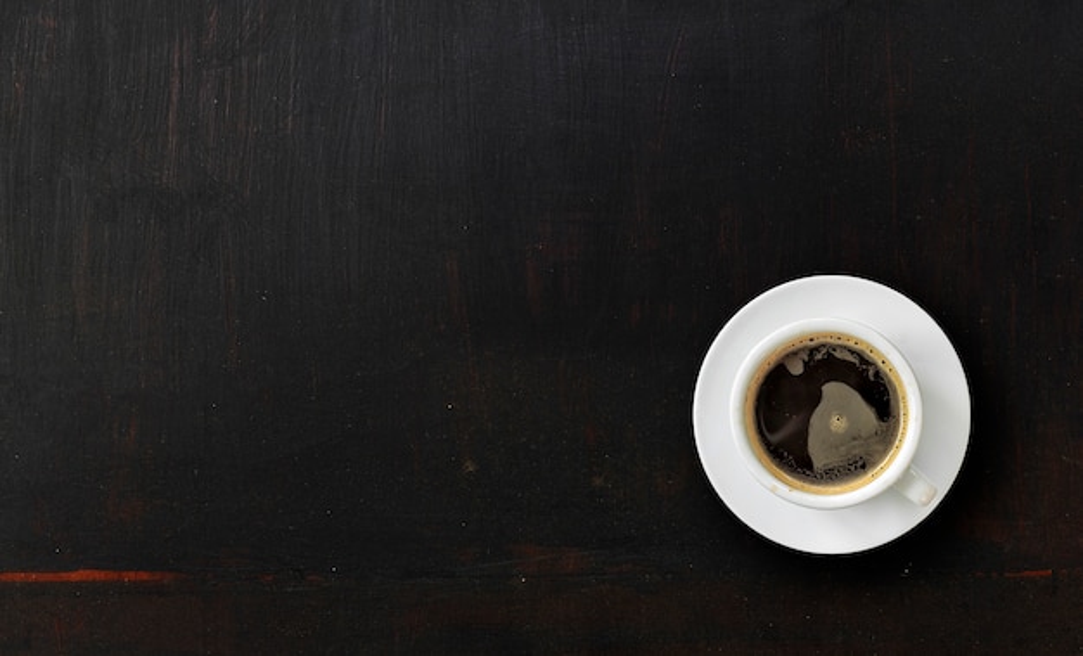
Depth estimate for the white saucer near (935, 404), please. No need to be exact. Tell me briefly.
85cm, roughly.
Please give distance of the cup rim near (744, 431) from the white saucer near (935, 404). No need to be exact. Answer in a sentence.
My estimate is 10cm.
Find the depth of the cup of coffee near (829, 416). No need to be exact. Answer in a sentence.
I'd estimate 87cm.
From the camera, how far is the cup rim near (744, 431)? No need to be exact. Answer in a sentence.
It's 85cm away.
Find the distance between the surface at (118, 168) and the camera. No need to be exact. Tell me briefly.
Approximately 91cm.
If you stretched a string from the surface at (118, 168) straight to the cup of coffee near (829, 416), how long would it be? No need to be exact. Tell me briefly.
About 42cm, straight-line.
